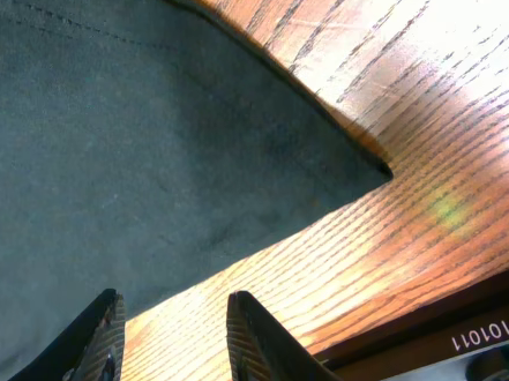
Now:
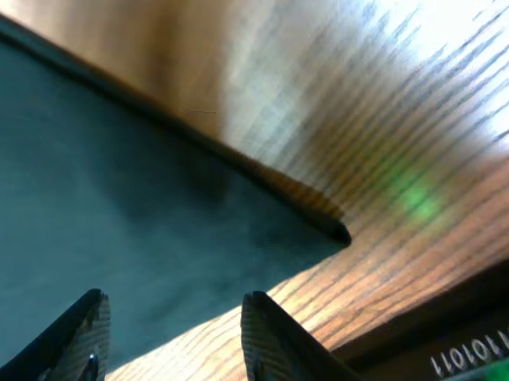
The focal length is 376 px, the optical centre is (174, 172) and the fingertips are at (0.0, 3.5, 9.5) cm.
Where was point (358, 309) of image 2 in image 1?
[391, 296]
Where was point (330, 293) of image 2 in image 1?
[371, 277]
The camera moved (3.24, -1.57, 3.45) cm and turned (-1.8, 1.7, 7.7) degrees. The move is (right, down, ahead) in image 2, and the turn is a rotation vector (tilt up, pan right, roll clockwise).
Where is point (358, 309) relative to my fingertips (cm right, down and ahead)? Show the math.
In image 1: (391, 296)
Lens distortion: small
Without the rotation = (391, 296) rotated by (1.8, -1.7, -7.7) degrees = (388, 253)
Disparity in y = 253 - 309 = -56 px
Pixels from centre = 253 - 172 = 81 px
Depth = (focal length * move down - pixels from centre * move ahead) / disparity = (376 * (-1.57) - 81 * 3.45) / (-56) = (-590.32 - 279.45) / (-56) = -869.77 / (-56) = 15.5 cm
Right of the camera = (x - centre x) * depth / focal length = (358 - 174) * 15.5 / 376 = 7.6 cm
Down from the camera = (y - centre y) * depth / focal length = (309 - 172) * 15.5 / 376 = 5.6 cm
Offset = (right, down, depth) - fingertips = (7.6, 5.6, 15.5) - (0.0, 3.5, 9.5) = (7.6, 2.1, 6.0) cm
Would the fingertips close on that exact spot? no
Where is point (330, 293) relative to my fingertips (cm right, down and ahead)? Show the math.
In image 1: (371, 277)
Lens distortion: small
Without the rotation = (371, 277) rotated by (1.8, -1.7, -7.7) degrees = (367, 237)
Disparity in y = 237 - 293 = -56 px
Pixels from centre = 237 - 172 = 65 px
Depth = (focal length * move down - pixels from centre * move ahead) / disparity = (376 * (-1.57) - 65 * 3.45) / (-56) = (-590.32 - 224.25) / (-56) = -814.57 / (-56) = 14.5 cm
Right of the camera = (x - centre x) * depth / focal length = (330 - 174) * 14.5 / 376 = 6.0 cm
Down from the camera = (y - centre y) * depth / focal length = (293 - 172) * 14.5 / 376 = 4.7 cm
Offset = (right, down, depth) - fingertips = (6.0, 4.7, 14.5) - (0.0, 3.5, 9.5) = (6.0, 1.2, 5.0) cm
Would the fingertips close on that exact spot? no
